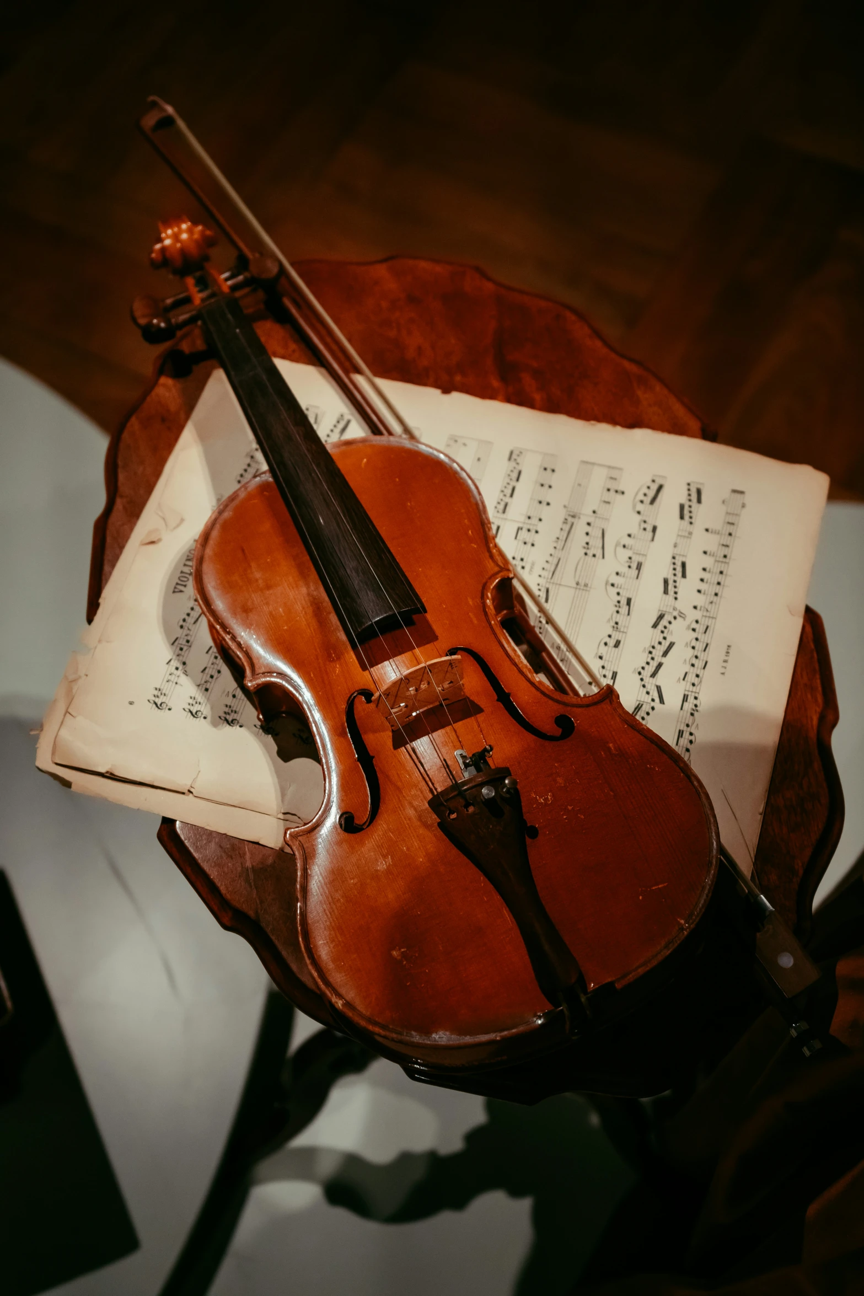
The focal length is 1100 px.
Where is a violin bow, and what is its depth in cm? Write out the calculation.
Pixel: (305, 312)
Endpoints: (149, 100), (595, 691)
Size in the image = √((595 − 149)² + (691 − 100)²) = 740 px
Real size ≈ 45.0 cm
Distance = focal length × real size ÷ size in the image = 1100 × 45.0 ÷ 740 = 66.9 cm
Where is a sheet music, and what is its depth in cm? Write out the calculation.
Pixel: (564, 524)
Endpoints: (71, 667), (810, 556)
Size in the image = √((810 − 71)² + (667 − 556)²) = 747 px
Real size ≈ 41.1 cm
Distance = focal length × real size ÷ size in the image = 1100 × 41.1 ÷ 747 = 60.5 cm
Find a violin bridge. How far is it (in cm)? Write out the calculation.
Pixel: (421, 690)
Endpoints: (381, 712), (461, 668)
Size in the image = √((461 − 381)² + (712 − 668)²) = 91 px
Real size ≈ 4.2 cm
Distance = focal length × real size ÷ size in the image = 1100 × 4.2 ÷ 91 = 50.8 cm
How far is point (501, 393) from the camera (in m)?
0.649
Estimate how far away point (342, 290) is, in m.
0.670
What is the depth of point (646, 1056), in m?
0.514
